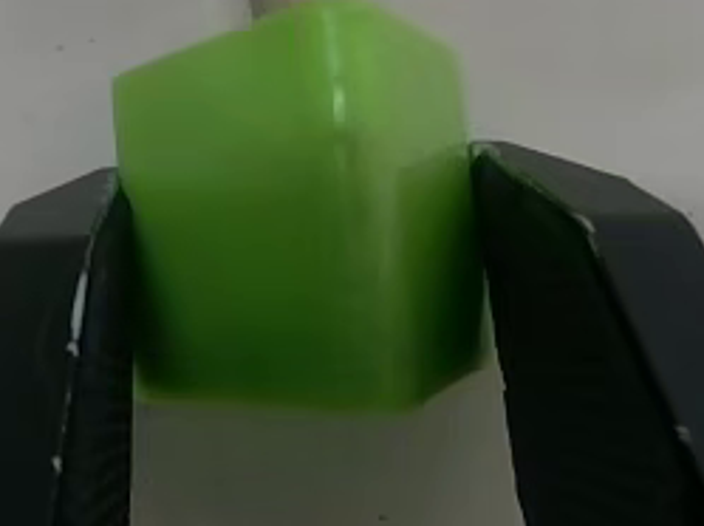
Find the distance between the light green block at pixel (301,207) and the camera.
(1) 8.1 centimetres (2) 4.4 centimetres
(1) 8.1 centimetres

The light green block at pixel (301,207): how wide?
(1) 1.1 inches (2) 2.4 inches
(1) 1.1 inches

